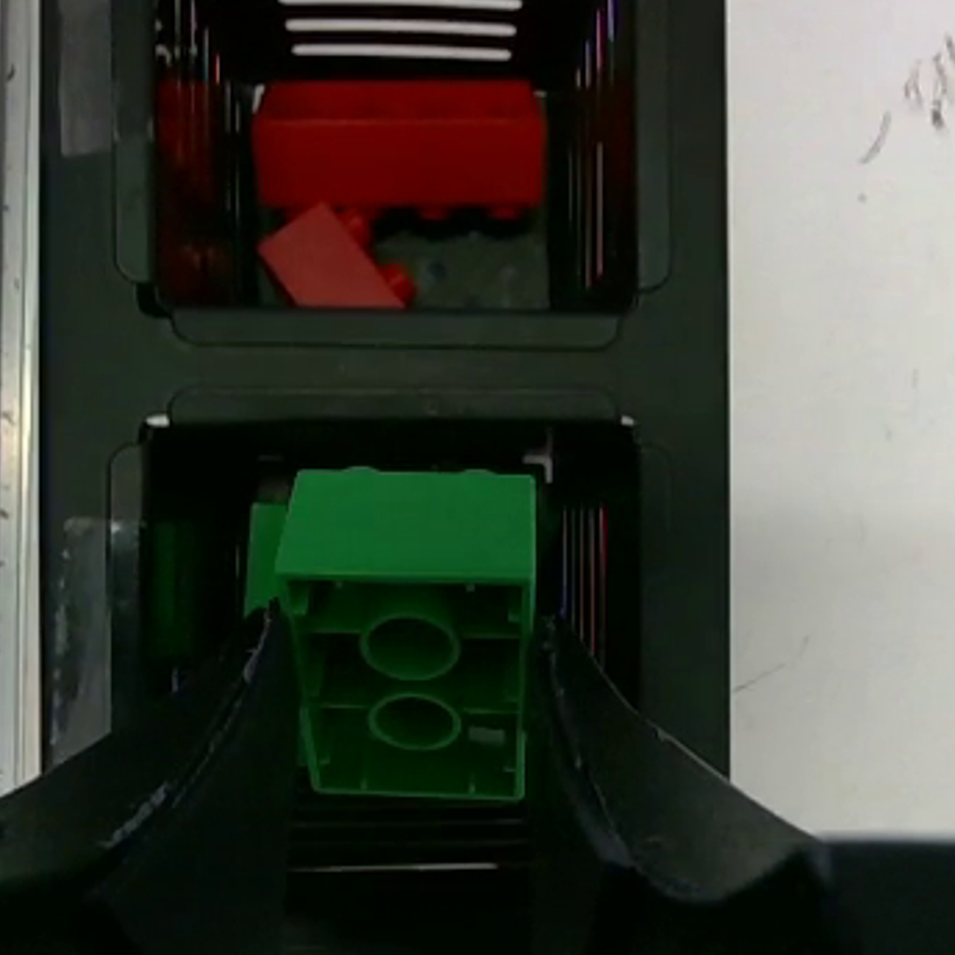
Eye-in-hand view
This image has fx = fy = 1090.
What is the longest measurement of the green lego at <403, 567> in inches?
The overall length of the green lego at <403, 567> works out to 1.7 in.
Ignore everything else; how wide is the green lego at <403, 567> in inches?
The width of the green lego at <403, 567> is 1.2 in.
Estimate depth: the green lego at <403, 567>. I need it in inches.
Seen from the camera, the green lego at <403, 567> lies at a depth of 5.2 in.
